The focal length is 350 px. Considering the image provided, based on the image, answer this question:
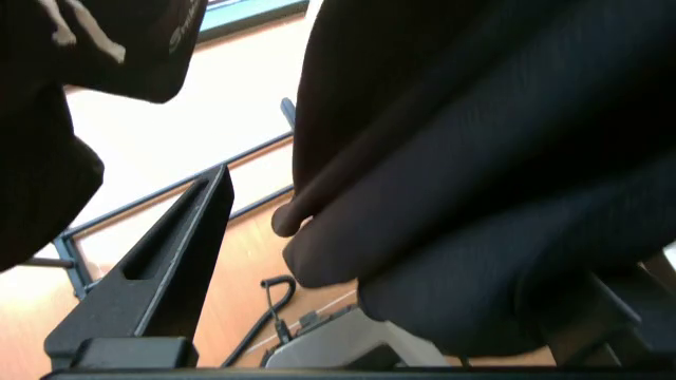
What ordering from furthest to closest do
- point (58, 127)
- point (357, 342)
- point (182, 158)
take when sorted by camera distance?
point (182, 158)
point (357, 342)
point (58, 127)

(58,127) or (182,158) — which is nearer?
(58,127)

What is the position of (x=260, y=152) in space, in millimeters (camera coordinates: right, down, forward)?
(-238, -121, 1100)

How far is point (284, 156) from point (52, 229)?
76.1cm

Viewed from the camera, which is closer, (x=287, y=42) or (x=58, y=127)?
(x=58, y=127)

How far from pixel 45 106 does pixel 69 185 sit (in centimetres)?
9.3

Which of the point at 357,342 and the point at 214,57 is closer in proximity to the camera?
the point at 357,342

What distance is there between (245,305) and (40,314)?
1.723ft

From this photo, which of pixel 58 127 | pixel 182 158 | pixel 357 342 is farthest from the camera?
pixel 182 158

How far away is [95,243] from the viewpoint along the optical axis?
95.8 cm

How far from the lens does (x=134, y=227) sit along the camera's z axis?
985 millimetres

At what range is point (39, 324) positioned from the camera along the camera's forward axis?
0.889 m

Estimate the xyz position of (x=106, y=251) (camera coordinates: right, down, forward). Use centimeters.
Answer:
(-64.1, 17.3, 95.6)

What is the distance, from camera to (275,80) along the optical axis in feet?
3.872

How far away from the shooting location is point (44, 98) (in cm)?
33.3

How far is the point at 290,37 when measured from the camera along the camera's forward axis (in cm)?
124.3

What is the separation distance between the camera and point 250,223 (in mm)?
1042

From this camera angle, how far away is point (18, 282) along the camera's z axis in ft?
2.975

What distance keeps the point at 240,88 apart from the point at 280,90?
5.25 inches

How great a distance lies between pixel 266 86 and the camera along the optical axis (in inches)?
46.05

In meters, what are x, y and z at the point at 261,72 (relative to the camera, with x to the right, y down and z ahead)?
(-0.252, -0.407, 1.182)

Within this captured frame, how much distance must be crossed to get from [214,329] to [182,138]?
582 millimetres

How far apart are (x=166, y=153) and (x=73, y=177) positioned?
705 mm
